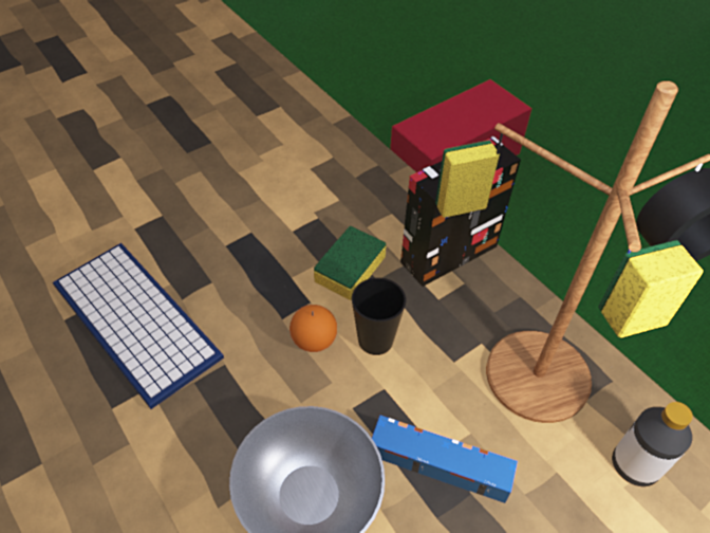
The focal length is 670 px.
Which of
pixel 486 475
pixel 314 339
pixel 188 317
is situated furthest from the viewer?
pixel 188 317

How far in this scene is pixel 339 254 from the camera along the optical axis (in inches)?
43.38

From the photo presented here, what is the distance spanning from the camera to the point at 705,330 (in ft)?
7.220

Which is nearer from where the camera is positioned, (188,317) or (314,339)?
(314,339)

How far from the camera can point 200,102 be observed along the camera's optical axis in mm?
1408

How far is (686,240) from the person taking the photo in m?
0.776

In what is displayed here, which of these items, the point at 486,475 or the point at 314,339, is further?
the point at 314,339

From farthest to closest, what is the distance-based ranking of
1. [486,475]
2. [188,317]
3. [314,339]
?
[188,317], [314,339], [486,475]

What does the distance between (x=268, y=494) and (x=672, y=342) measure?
1705mm

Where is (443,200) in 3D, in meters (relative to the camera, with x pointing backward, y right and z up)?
(-0.842, 0.109, 0.082)

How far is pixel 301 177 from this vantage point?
1268 millimetres

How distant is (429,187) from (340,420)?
349mm

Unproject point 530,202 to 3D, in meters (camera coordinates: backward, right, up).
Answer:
(-2.550, 0.657, 0.239)

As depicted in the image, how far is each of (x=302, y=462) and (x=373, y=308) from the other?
253 millimetres

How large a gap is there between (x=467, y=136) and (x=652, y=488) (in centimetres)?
170.4

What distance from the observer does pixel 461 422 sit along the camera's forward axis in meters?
0.958

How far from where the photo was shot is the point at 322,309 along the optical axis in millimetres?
1002

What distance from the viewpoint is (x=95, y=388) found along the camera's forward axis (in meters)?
0.979

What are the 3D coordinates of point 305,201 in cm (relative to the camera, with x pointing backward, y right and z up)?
(-122.8, -9.0, 11.9)

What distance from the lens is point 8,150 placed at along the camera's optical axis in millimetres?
1305

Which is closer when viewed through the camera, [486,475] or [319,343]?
[486,475]

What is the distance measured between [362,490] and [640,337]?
1.584 m

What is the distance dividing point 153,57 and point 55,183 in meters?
0.423
